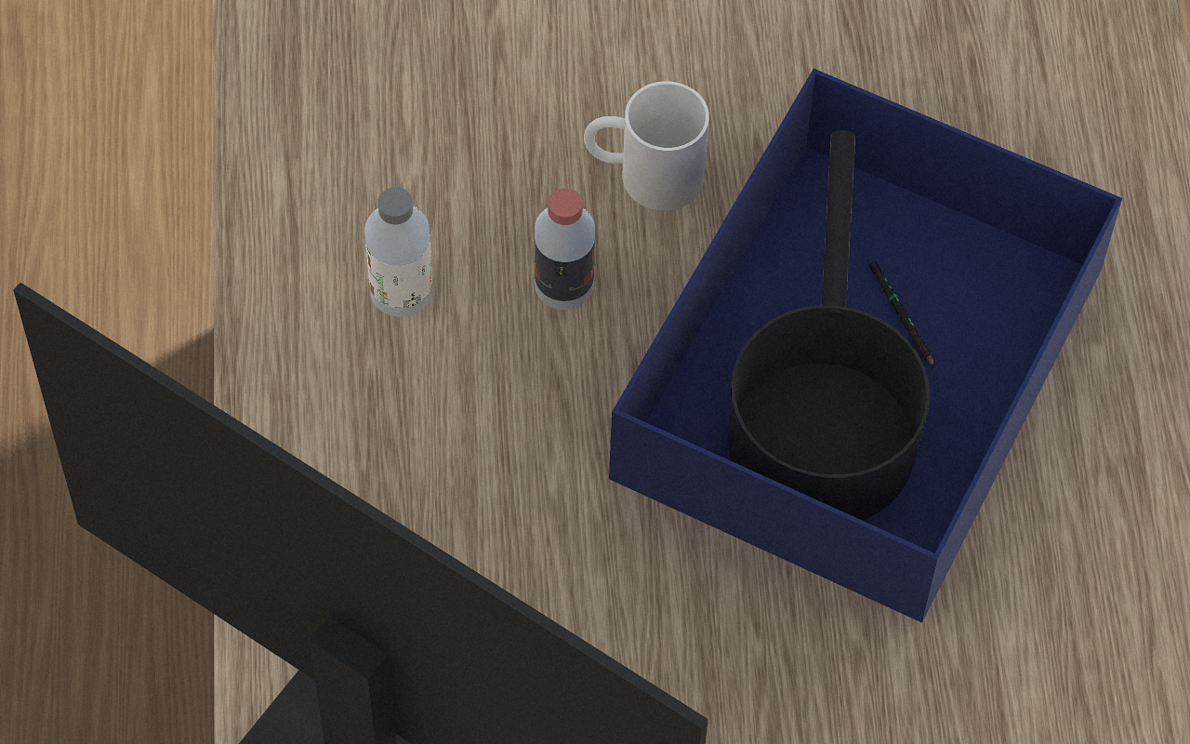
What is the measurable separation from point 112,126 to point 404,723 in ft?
5.797

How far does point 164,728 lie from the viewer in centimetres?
362.1

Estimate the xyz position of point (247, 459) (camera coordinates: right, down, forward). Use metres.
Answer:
(-0.246, 0.062, 2.222)

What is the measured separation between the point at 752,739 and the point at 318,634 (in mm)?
445

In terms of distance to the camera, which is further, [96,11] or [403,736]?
[96,11]

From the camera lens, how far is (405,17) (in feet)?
9.801

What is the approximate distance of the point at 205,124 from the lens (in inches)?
159.27

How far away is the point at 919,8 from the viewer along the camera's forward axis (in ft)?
9.848

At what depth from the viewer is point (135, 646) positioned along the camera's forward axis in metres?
3.672

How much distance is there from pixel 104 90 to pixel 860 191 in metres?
1.484

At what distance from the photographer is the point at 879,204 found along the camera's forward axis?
2885 mm

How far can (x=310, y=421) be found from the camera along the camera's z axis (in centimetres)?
276.4

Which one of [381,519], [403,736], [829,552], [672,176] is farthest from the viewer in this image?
[672,176]

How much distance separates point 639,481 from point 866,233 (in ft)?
1.121

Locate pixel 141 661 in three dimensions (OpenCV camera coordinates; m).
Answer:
(-0.530, 0.339, 3.663)

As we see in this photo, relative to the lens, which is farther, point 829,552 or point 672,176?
point 672,176

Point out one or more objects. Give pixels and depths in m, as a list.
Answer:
- pot (830, 385): 2.783 m

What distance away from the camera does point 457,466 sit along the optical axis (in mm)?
2744
